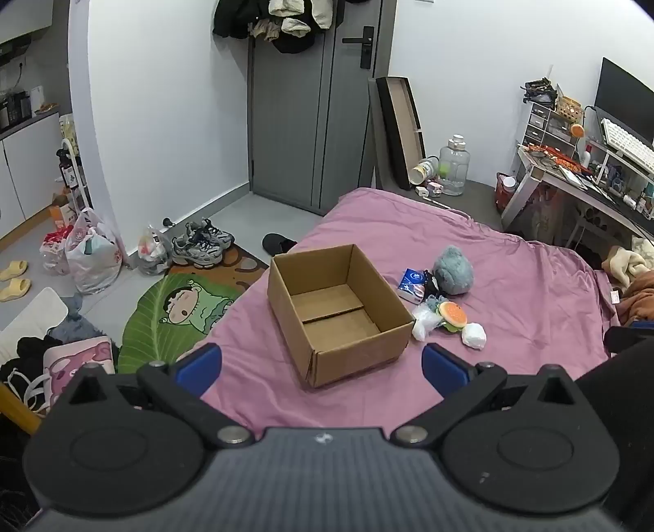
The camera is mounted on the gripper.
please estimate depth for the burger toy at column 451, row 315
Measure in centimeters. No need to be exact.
Roughly 51 cm.
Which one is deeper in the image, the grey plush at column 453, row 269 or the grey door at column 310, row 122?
The grey door is further.
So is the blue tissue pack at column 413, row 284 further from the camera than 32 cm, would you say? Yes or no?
yes
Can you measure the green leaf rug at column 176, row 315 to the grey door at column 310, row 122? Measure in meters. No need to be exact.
1.14 m
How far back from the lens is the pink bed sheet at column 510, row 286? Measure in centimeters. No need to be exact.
The depth is 62 cm.
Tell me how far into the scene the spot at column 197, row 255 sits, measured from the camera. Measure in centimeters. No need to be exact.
127 cm.
